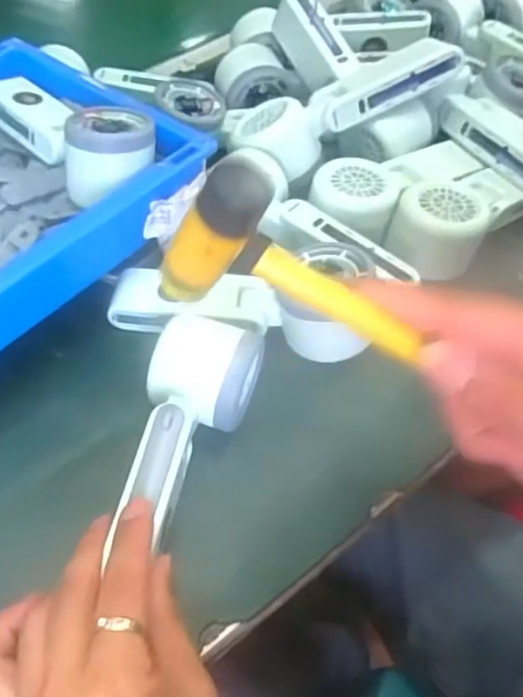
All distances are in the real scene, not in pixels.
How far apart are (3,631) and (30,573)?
47 mm

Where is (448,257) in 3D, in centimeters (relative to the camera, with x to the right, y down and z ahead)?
(11.5, -5.9, 44.3)

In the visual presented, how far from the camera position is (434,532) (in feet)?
1.83

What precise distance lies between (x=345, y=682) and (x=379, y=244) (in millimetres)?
431

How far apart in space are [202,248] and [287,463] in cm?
18.3

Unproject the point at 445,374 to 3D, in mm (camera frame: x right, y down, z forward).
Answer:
(65, 10, 254)

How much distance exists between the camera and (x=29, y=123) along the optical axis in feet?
1.36

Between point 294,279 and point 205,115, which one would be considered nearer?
point 294,279

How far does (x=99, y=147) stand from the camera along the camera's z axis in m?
0.37

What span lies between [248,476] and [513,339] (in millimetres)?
175

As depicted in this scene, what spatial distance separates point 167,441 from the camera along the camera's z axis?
1.031ft

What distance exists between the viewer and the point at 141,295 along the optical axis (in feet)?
1.34

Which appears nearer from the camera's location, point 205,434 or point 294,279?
point 294,279

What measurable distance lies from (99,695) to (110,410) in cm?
18.8

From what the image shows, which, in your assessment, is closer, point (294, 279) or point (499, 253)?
point (294, 279)

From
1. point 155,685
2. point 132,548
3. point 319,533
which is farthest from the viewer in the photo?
point 319,533

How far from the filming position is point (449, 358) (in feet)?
0.82

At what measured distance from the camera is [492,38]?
2.019ft

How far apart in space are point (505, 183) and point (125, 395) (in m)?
0.31

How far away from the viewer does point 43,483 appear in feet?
1.13

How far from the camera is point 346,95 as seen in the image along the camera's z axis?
47.3 cm

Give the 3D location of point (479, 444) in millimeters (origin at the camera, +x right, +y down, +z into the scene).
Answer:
(83, 38, 273)

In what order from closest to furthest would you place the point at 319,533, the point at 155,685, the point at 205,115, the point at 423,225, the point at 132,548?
the point at 155,685
the point at 132,548
the point at 319,533
the point at 423,225
the point at 205,115
